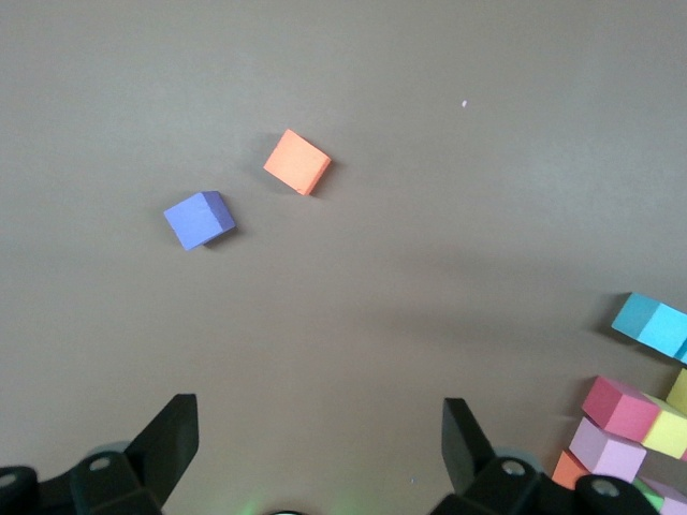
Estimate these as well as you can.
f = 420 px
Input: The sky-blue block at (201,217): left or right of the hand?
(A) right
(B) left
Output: (B)
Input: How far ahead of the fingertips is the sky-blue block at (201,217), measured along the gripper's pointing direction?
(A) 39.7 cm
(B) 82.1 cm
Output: (A)
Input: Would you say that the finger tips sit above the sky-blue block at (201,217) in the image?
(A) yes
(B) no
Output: (B)
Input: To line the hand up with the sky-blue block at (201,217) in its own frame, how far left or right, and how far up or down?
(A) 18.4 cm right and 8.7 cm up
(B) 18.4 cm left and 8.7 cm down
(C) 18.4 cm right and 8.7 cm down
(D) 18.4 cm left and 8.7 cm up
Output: (D)
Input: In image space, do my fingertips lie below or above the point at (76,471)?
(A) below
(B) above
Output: (B)
